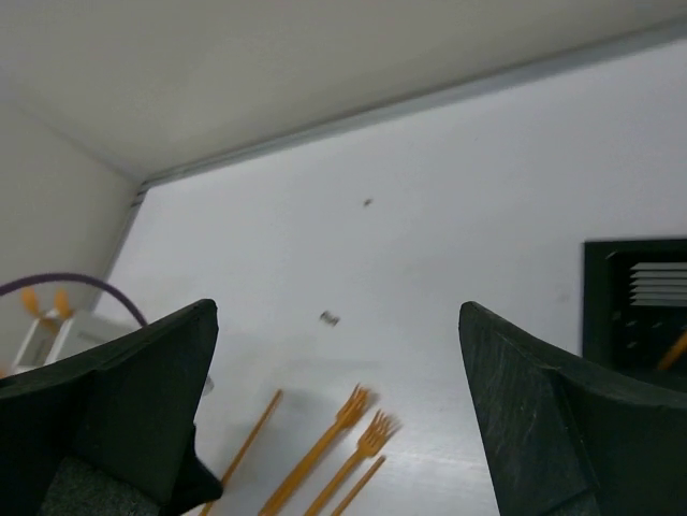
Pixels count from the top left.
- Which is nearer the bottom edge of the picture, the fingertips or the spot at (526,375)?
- The spot at (526,375) is nearer the bottom of the picture than the fingertips.
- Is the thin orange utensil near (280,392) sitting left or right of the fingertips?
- Left, judging by the image.
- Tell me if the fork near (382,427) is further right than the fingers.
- Yes
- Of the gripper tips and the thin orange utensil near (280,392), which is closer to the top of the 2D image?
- The gripper tips are closer to the top edge than the thin orange utensil near (280,392).
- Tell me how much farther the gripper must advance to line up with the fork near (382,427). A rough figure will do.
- Roughly 2 in.
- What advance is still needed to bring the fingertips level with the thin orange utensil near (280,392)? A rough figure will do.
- 5 in ahead.
